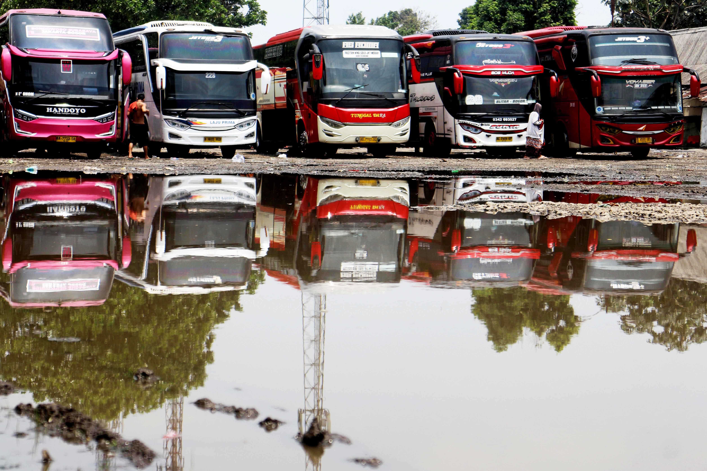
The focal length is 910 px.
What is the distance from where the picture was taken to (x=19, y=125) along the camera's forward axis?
2066cm

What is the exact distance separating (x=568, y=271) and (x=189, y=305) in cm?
305

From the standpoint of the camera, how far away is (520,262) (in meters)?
7.34

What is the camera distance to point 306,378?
4152 mm

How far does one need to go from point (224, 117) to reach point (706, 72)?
19301mm

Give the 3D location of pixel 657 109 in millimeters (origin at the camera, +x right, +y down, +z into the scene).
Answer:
(7909, -3271, 23562)

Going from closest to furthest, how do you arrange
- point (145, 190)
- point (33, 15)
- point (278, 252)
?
point (278, 252) < point (145, 190) < point (33, 15)

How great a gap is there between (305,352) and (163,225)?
16.5ft

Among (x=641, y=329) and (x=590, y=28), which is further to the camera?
(x=590, y=28)

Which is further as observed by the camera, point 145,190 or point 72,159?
point 72,159

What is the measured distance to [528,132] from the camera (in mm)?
24094

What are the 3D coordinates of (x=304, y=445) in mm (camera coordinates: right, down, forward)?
(-185, 800, 3443)

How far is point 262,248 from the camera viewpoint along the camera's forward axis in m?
7.97

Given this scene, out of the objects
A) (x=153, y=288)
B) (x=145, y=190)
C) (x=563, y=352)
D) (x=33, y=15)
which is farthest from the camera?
(x=33, y=15)

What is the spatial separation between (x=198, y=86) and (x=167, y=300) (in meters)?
18.2

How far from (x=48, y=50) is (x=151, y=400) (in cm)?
1909

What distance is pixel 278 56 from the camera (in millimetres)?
27156

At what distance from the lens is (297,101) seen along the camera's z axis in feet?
82.0

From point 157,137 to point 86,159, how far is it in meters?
1.90

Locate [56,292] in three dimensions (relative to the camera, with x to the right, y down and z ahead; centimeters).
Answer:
(-194, 37, 591)

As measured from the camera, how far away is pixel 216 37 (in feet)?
77.5

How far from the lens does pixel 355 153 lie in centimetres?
2778

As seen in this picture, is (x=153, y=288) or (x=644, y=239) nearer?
(x=153, y=288)
